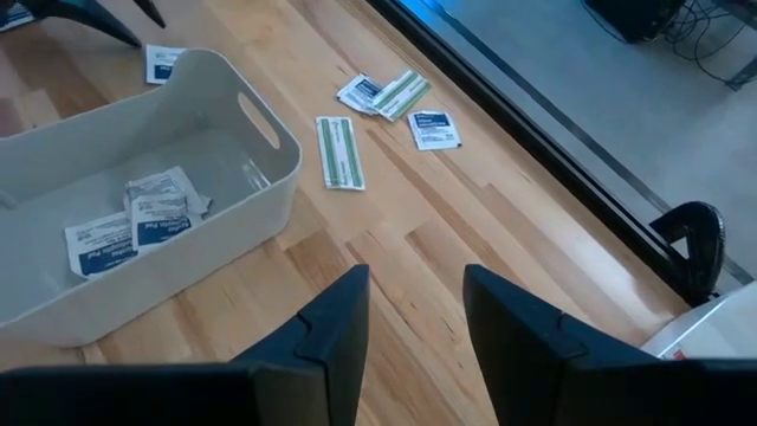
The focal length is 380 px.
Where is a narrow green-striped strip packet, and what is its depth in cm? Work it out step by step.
Pixel: (340, 159)
Endpoints: (320, 156), (356, 151)
Size in the image = sqrt((356 - 320)^2 + (156 - 151)^2) = 36 px
True size: about 3.5 cm
Distance = focal length * true size / size in the image = 380 * 3.5 / 36 = 36.9 cm
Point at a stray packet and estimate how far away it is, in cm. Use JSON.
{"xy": [98, 240], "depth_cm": 27.2}
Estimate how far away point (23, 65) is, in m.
0.343
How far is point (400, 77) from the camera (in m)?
0.434
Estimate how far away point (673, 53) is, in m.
2.521
